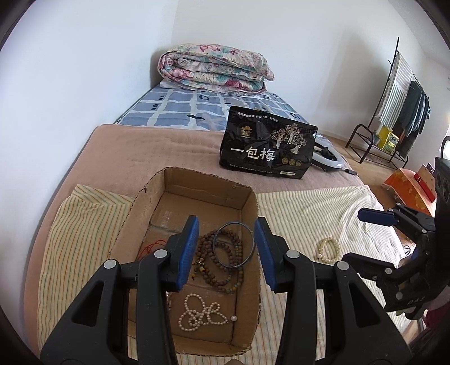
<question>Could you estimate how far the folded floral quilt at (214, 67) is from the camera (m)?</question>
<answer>0.911</answer>
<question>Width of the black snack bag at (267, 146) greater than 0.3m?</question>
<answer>No</answer>
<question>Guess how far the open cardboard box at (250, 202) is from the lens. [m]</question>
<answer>0.287</answer>
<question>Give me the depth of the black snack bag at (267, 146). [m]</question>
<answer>0.404</answer>
